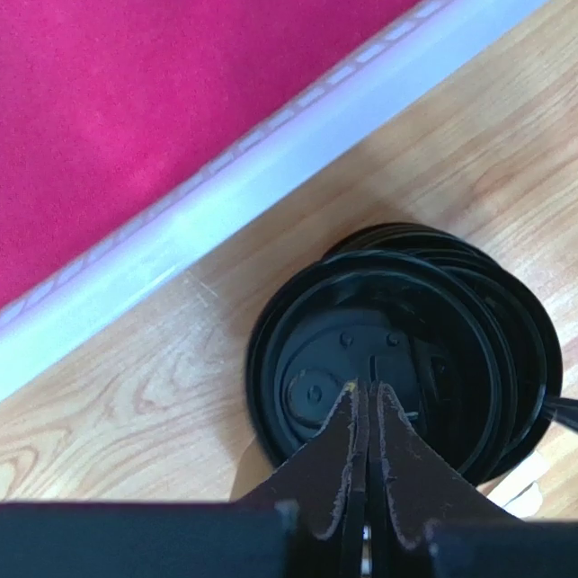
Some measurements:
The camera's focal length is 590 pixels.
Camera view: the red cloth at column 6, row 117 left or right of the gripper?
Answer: Left.
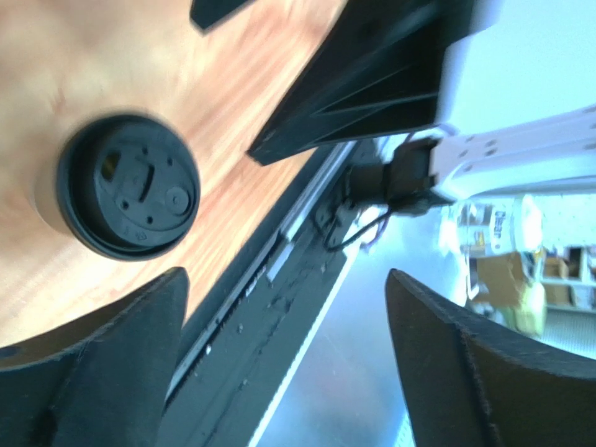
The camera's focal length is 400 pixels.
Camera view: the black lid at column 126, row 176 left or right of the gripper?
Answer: Left.
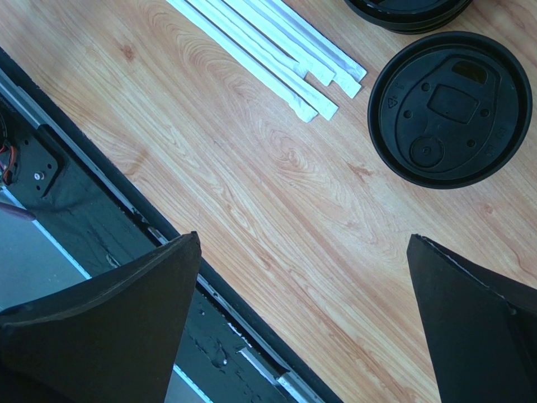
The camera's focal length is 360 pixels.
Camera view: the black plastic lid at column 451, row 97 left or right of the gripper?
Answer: Right.
